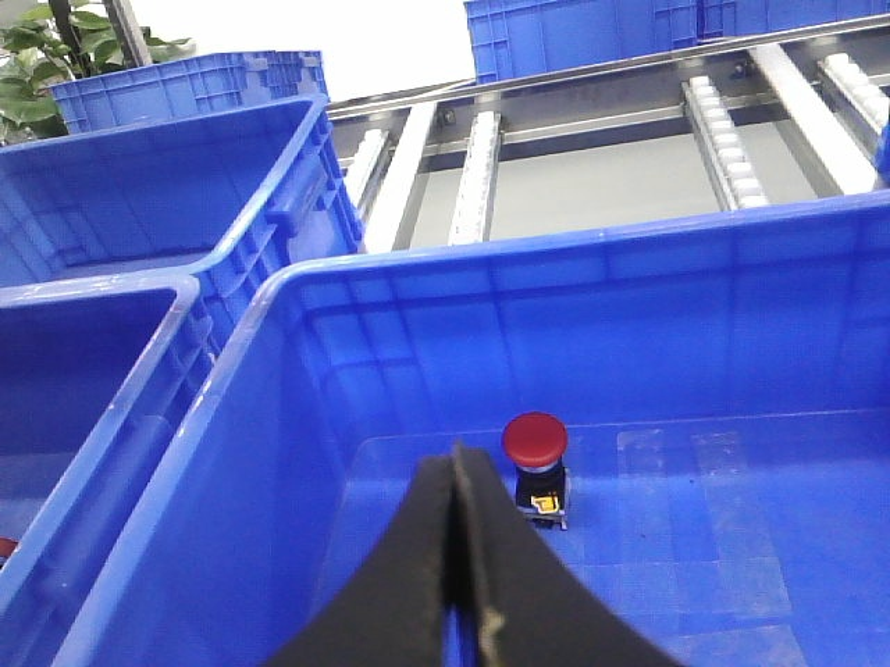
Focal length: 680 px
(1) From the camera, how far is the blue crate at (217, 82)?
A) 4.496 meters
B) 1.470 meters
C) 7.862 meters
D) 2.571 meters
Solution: B) 1.470 meters
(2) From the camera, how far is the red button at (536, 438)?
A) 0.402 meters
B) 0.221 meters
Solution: A) 0.402 meters
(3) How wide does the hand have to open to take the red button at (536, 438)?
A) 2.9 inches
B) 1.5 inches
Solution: B) 1.5 inches
